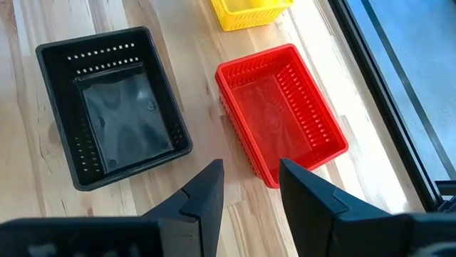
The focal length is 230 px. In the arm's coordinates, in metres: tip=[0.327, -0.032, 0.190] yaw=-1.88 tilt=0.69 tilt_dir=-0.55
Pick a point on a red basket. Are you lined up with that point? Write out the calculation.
Red basket: pixel (282, 118)
Spot straight below the gripper: (208, 190)
Gap right in the image ~ 0.104 m
Gap up in the image ~ 0.102 m
Image right, in the arm's axes = (cos(yaw), sin(yaw)) = (cos(-1.88), sin(-1.88)) = (-0.304, -0.953)
Image up, in the arm's axes = (-sin(yaw), cos(yaw)) = (0.953, -0.304)
Move = gap right * image right + gap up * image up = 0.104 * (-0.304, -0.953) + 0.102 * (0.953, -0.304) = (0.066, -0.130) m
Target = tip + move = (0.327, -0.032) + (0.066, -0.130) = (0.393, -0.162) m
Length of the move = sqrt(0.066**2 + (-0.130)**2) = 0.146 m
Lined up (within 0.02 m)? 0.146 >= 0.02, so no
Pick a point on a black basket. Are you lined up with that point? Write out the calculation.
Black basket: pixel (122, 129)
Spot straight below the gripper: (208, 190)
Gap right in the image ~ -0.111 m
Gap up in the image ~ 0.072 m
Image right, in the arm's axes = (cos(yaw), sin(yaw)) = (cos(-1.88), sin(-1.88)) = (-0.304, -0.953)
Image up, in the arm's axes = (-sin(yaw), cos(yaw)) = (0.953, -0.304)
Move = gap right * image right + gap up * image up = -0.111 * (-0.304, -0.953) + 0.072 * (0.953, -0.304) = (0.102, 0.084) m
Target = tip + move = (0.327, -0.032) + (0.102, 0.084) = (0.429, 0.052) m
Length of the move = sqrt(0.102**2 + 0.084**2) = 0.132 m
Lined up (within 0.02 m)? 0.132 >= 0.02, so no
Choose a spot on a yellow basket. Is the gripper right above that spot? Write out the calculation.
Yellow basket: pixel (241, 13)
Spot straight below the gripper: (208, 190)
Gap right in the image ~ 0.033 m
Gap up in the image ~ 0.245 m
Image right, in the arm's axes = (cos(yaw), sin(yaw)) = (cos(-1.88), sin(-1.88)) = (-0.304, -0.953)
Image up, in the arm's axes = (-sin(yaw), cos(yaw)) = (0.953, -0.304)
Move = gap right * image right + gap up * image up = 0.033 * (-0.304, -0.953) + 0.245 * (0.953, -0.304) = (0.223, -0.106) m
Target = tip + move = (0.327, -0.032) + (0.223, -0.106) = (0.550, -0.138) m
Length of the move = sqrt(0.223**2 + (-0.106)**2) = 0.247 m
Lined up (within 0.02 m)? 0.247 >= 0.02, so no
